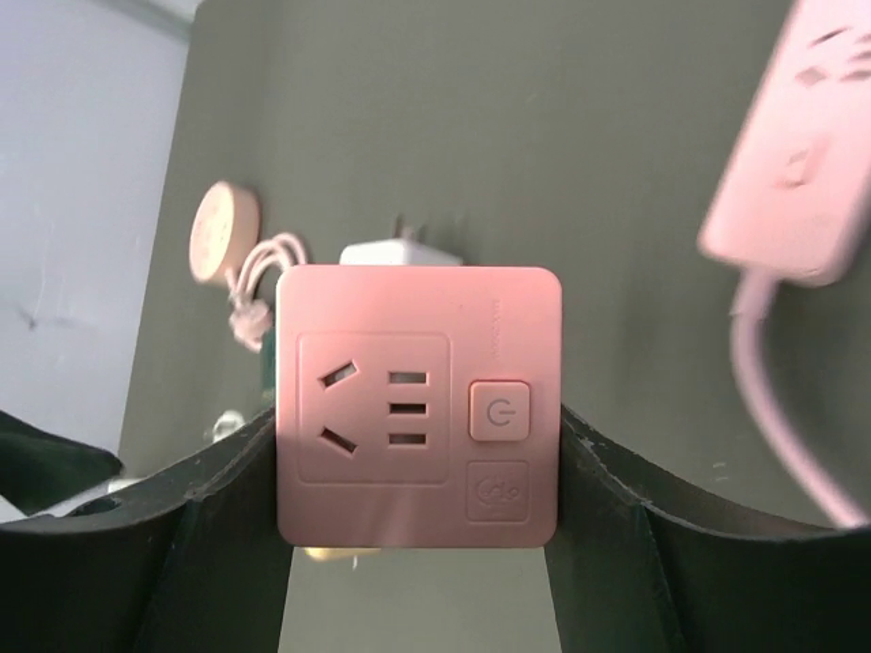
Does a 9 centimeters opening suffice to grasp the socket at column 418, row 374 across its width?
Yes
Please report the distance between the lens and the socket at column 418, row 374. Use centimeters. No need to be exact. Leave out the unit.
11
